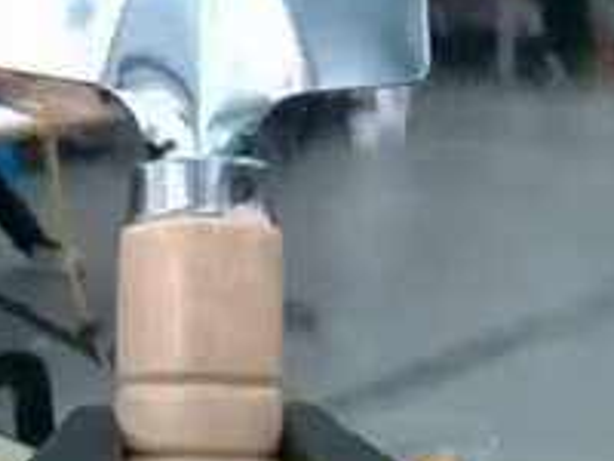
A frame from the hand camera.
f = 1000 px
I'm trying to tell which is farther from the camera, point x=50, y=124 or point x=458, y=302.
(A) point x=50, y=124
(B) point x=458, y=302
(B) point x=458, y=302
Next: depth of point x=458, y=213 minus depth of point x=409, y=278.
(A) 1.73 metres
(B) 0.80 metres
(B) 0.80 metres
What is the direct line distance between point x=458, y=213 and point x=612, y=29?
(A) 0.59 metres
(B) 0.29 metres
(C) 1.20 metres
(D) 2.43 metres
(D) 2.43 metres
